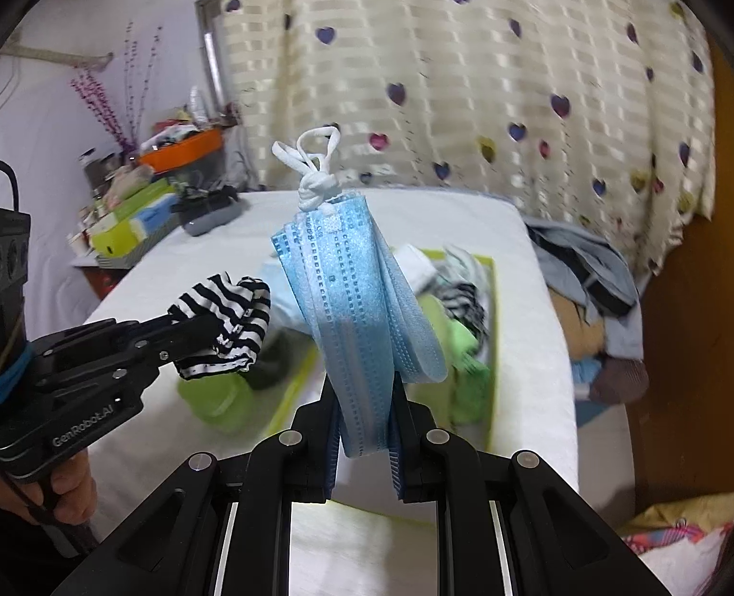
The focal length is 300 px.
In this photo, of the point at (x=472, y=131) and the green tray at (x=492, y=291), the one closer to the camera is the green tray at (x=492, y=291).
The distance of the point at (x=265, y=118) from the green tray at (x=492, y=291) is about 0.68 meters.
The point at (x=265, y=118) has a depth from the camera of 0.62 meters.
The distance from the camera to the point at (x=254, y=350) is 0.15 meters.
